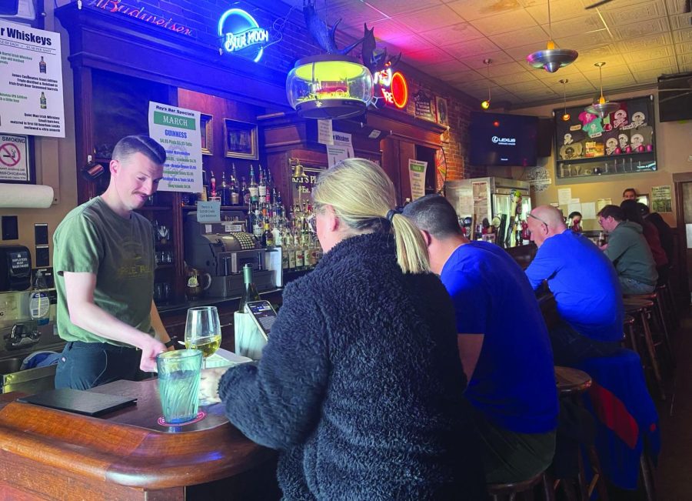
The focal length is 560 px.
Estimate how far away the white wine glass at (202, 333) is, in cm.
143.2
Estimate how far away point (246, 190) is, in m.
4.918
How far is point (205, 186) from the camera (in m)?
4.516
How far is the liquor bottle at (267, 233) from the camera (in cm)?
489.1
